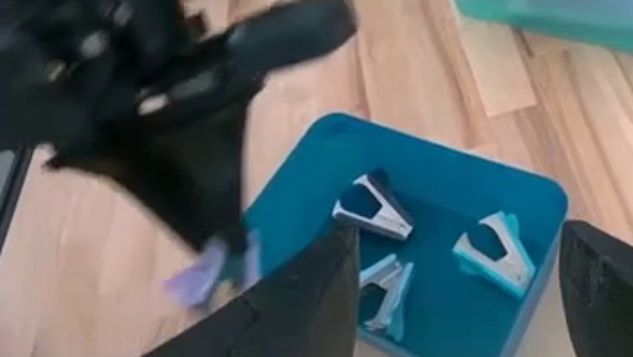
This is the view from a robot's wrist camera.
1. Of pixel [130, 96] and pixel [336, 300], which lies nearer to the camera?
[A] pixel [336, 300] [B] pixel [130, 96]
A
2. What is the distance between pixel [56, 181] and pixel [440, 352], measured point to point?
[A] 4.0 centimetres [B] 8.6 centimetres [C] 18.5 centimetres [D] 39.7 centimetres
D
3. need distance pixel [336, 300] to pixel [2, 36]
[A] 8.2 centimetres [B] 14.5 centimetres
B
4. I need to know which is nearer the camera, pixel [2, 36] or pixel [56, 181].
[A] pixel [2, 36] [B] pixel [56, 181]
A
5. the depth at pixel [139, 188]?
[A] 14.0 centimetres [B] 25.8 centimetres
B
